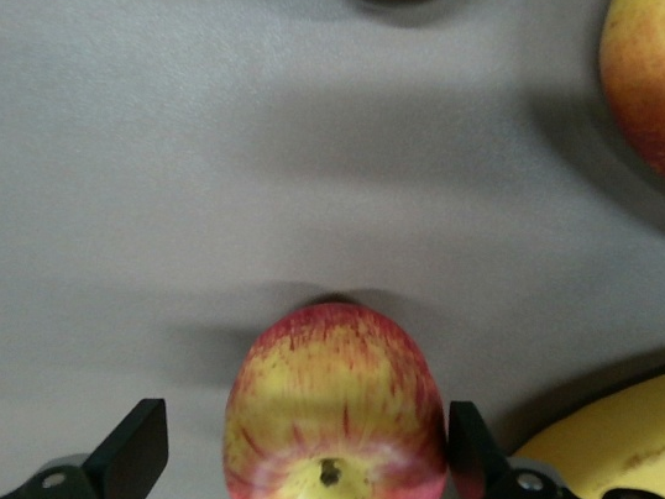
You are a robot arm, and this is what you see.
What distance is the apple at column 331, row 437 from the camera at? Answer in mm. About 129 mm
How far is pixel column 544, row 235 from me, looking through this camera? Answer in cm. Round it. About 18 cm
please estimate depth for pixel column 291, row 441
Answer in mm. About 130 mm
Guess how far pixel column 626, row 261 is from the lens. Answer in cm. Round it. About 18 cm
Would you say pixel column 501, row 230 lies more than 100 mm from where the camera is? Yes
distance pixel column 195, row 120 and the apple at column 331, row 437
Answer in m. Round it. About 0.12 m
